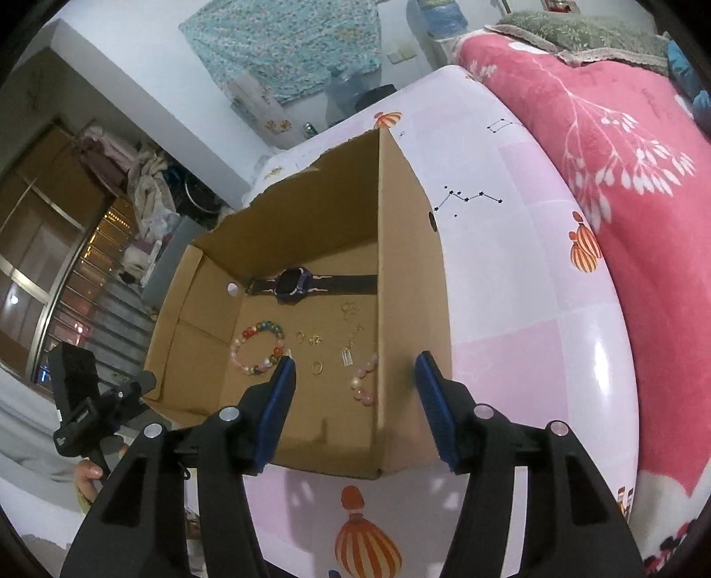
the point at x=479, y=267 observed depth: 20.4 centimeters
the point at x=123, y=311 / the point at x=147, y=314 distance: 25.9 centimeters
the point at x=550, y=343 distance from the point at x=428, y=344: 8.8 centimeters
